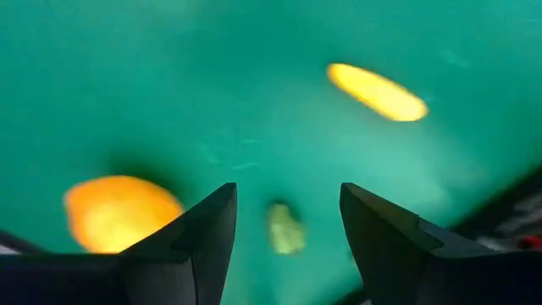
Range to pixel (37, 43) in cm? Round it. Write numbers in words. Seventeen centimetres
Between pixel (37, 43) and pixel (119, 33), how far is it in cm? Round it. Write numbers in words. Five centimetres
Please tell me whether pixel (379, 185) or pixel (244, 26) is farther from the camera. Pixel (379, 185)
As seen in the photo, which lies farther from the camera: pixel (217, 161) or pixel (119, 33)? Pixel (217, 161)
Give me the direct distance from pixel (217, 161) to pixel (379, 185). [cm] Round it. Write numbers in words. Thirteen centimetres
